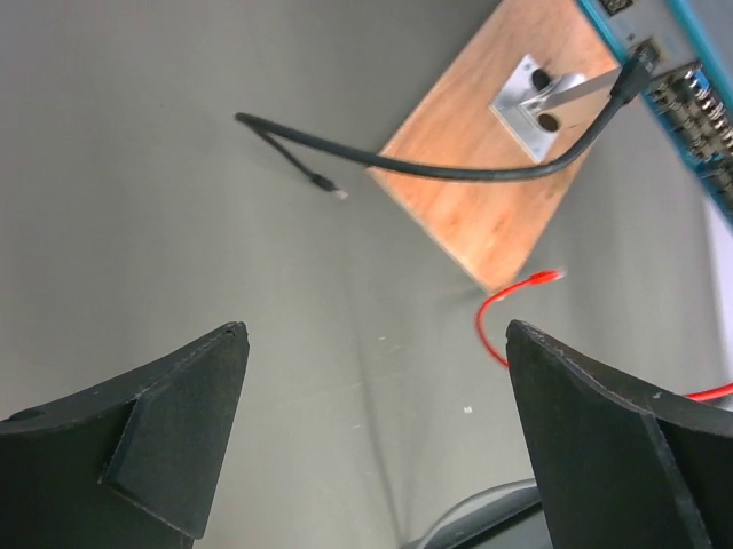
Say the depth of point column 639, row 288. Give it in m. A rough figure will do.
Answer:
0.66 meters.
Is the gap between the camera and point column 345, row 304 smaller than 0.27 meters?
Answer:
No.
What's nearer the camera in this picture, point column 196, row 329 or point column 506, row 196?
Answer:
Point column 196, row 329.
